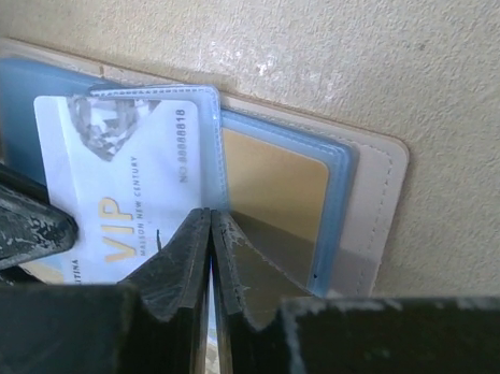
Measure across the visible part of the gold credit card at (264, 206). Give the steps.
True span ≈ 2.9 cm
Edges: (230, 199), (320, 218)
Span in the image = √((320 - 230)² + (218 - 199)²) = 92 px
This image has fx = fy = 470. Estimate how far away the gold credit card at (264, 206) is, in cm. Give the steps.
Depth = focal length · true span / span in the image = 470 · 2.9 / 92 = 14.8 cm
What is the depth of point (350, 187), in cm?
13.1
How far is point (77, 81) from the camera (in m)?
0.167
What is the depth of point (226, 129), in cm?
14.2
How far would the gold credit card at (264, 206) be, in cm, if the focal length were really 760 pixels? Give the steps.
Depth = focal length · true span / span in the image = 760 · 2.9 / 92 = 24.0 cm
